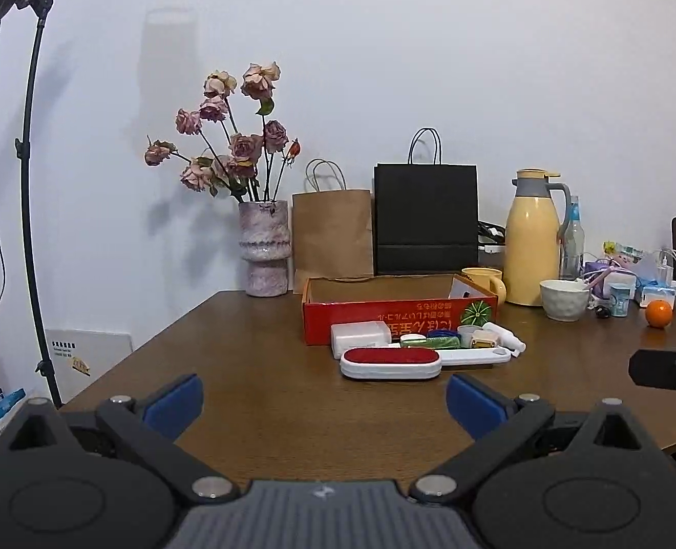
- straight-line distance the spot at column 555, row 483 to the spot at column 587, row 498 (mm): 7
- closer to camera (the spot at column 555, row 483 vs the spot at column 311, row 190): spot at column 555, row 483
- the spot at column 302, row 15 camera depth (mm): 919
